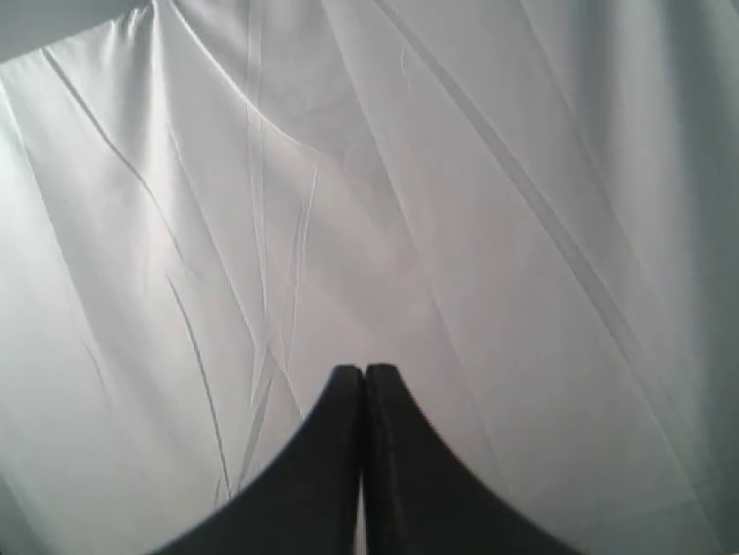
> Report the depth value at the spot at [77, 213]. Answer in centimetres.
roughly 89.8 cm
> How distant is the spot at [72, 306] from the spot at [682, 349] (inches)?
roughly 35.0 in
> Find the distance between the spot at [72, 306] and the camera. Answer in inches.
roughly 35.4 in
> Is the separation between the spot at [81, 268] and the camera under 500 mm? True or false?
false
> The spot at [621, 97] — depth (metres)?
roughly 0.758 m
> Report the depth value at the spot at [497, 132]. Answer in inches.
roughly 30.9 in
